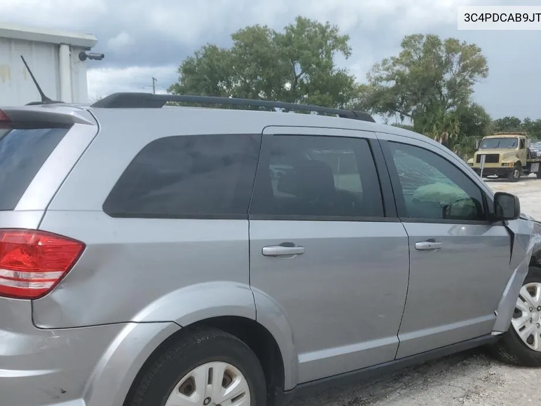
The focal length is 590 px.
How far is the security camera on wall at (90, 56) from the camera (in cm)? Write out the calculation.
Opposite edges: (78, 56), (104, 55)
Real span ~ 36.1 cm
Apparent span = sqrt((104 - 78)**2 + (56 - 55)**2) = 26 px
Distance from the camera = focal length * real span / apparent span = 590 * 36.1 / 26 = 819.2 cm
